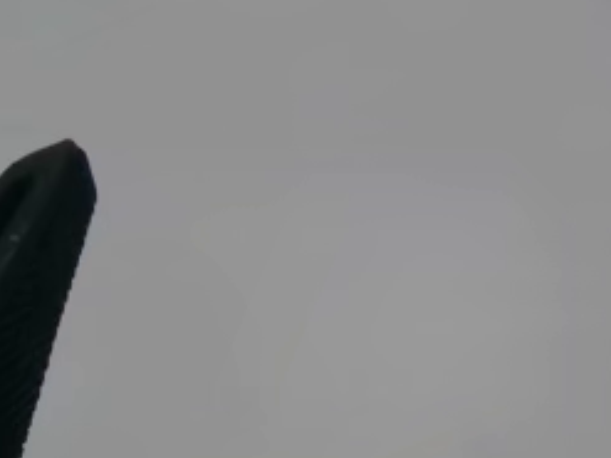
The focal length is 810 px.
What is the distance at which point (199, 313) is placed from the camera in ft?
0.903

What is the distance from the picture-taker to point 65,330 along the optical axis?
0.268 meters

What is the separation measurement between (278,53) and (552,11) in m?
0.155

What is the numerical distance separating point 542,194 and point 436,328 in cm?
8.6

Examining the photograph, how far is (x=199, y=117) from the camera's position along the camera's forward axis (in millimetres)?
348

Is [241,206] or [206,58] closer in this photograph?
[241,206]

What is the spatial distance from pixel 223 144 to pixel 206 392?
0.119 m

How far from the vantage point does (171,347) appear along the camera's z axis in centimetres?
26.5

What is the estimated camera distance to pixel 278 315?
276mm

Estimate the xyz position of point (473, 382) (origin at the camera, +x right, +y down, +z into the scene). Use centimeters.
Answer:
(5.5, 5.0, 26.0)

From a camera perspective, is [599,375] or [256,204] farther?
[256,204]

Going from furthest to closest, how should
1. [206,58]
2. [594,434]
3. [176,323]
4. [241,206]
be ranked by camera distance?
[206,58] → [241,206] → [176,323] → [594,434]

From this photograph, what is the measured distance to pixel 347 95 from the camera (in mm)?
363

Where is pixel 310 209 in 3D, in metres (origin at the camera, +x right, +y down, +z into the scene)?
(0.002, -0.008, 0.312)

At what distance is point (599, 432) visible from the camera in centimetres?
24.9

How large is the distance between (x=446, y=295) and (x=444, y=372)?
0.108 feet

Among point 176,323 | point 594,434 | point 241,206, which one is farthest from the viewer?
point 241,206

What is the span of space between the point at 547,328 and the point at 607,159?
10.2cm

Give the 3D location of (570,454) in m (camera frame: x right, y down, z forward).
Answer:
(0.081, 0.069, 0.243)

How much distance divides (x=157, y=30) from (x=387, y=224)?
164 mm

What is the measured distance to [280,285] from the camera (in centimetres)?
28.5

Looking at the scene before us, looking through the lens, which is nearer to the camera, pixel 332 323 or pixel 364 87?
pixel 332 323

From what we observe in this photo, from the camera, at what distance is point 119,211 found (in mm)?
307
